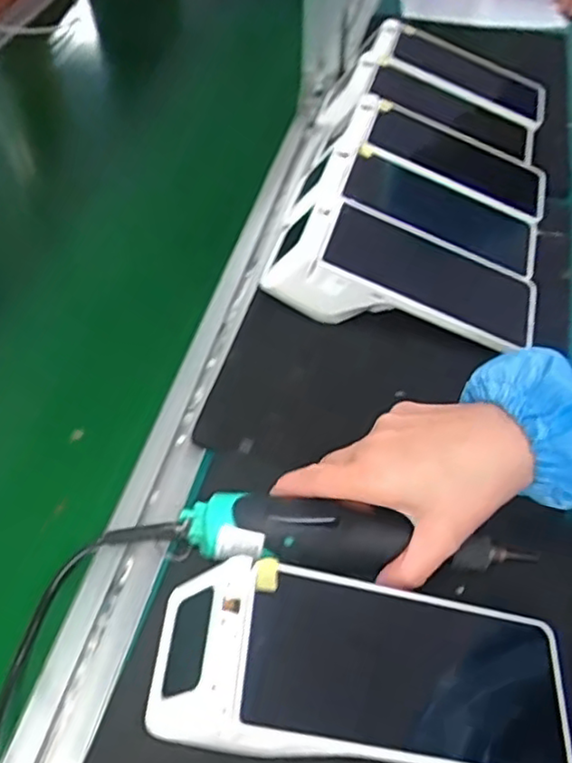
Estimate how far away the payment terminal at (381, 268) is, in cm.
51.5
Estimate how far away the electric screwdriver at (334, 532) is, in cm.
38.2
